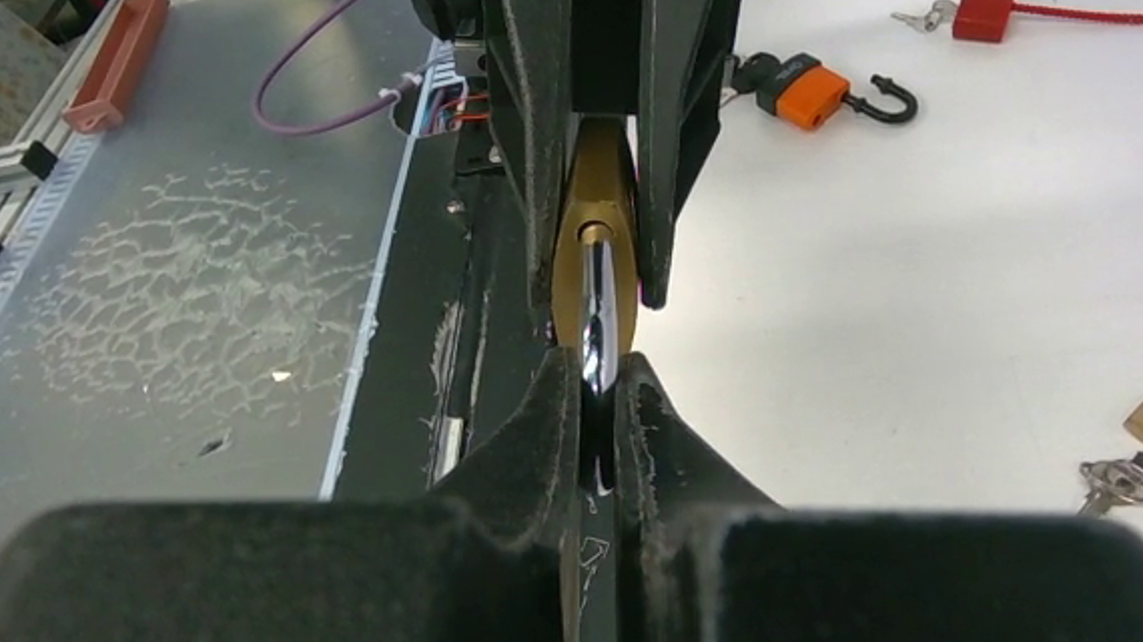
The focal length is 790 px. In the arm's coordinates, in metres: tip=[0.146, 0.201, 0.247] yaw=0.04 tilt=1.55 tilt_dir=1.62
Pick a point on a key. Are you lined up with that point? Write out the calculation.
Key: at (1117, 482)
Where the gripper would land, going straight down: (602, 369)
Gap right in the picture ~ 0.160 m
Gap up in the picture ~ 0.058 m, ignoring height (the point only appears below the landing spot because of the viewpoint)
Picture right, in the arm's axes = (cos(yaw), sin(yaw)) = (cos(0.04), sin(0.04)) = (0.999, 0.040)
Picture up, in the arm's axes = (-sin(yaw), cos(yaw)) = (-0.040, 0.999)
Move = gap right * picture right + gap up * picture up = 0.160 * (0.999, 0.040) + 0.058 * (-0.040, 0.999) = (0.158, 0.064) m
Goal = tip + move = (0.146, 0.201) + (0.158, 0.064) = (0.304, 0.265) m
Distance to move = sqrt(0.158**2 + 0.064**2) = 0.170 m
Lined up (within 0.02 m)? 0.170 >= 0.02, so no
